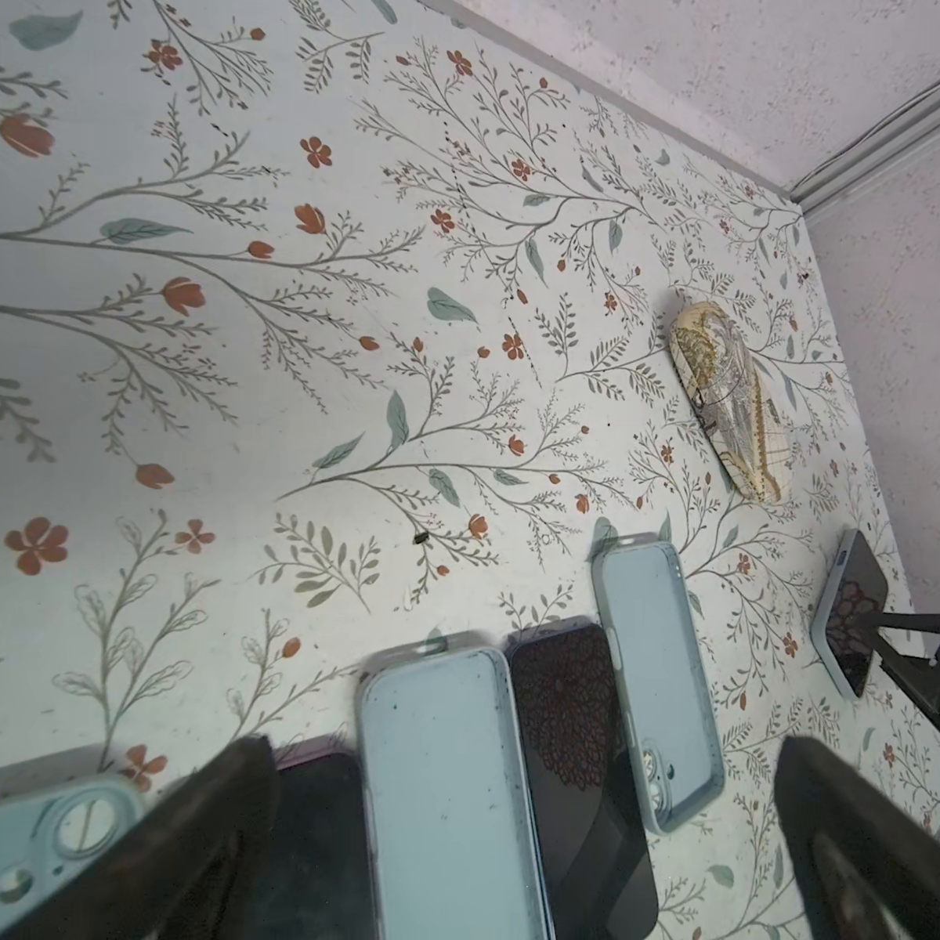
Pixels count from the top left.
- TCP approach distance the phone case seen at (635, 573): 203 mm
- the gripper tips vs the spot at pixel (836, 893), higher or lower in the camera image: Higher
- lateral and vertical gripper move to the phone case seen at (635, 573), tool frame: Right by 63 mm, down by 117 mm
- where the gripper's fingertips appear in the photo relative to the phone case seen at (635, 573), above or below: Below
